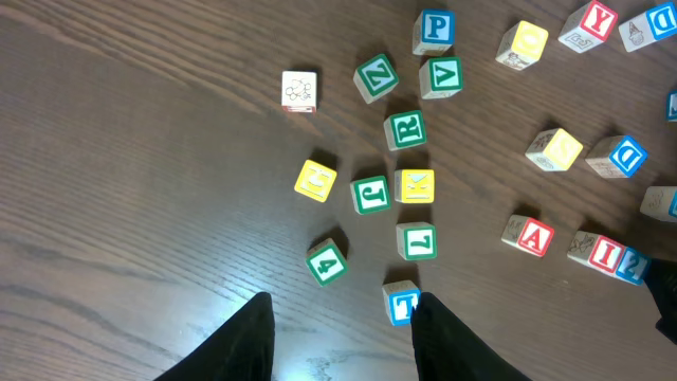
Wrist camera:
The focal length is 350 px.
The true width of the yellow block @ [313, 183] is 30 millimetres.
